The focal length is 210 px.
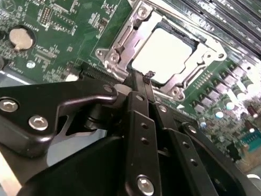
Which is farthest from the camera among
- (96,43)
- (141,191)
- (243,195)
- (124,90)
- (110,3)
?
(96,43)

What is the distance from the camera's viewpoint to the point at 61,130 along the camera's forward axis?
9.3cm

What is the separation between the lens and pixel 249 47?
18.5cm

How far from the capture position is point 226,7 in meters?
0.165

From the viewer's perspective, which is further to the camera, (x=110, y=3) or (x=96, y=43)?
(x=96, y=43)

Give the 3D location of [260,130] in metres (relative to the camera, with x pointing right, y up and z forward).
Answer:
(0.139, -0.035, 0.229)

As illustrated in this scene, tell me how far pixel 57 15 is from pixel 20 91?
0.115 m

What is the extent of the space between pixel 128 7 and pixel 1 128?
0.137 metres

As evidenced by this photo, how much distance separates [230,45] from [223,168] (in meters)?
0.126

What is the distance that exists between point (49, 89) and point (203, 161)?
0.082 meters

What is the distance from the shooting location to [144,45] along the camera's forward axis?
0.585ft

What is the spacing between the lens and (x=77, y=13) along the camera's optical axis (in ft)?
0.559

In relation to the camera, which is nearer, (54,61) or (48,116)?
(48,116)

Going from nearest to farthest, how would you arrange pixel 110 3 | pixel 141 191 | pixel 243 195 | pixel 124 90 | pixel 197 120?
pixel 141 191
pixel 243 195
pixel 124 90
pixel 110 3
pixel 197 120

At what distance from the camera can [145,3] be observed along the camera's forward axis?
0.529ft

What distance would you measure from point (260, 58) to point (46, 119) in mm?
190

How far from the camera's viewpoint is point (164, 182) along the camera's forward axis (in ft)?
0.260

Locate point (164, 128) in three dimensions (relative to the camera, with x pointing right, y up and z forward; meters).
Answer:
(0.017, -0.015, 0.106)

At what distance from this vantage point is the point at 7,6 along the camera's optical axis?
0.547 ft

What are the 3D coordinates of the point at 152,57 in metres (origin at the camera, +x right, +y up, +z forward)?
(0.019, 0.036, 0.185)

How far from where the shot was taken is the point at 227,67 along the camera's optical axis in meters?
0.200

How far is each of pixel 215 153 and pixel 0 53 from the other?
0.657ft
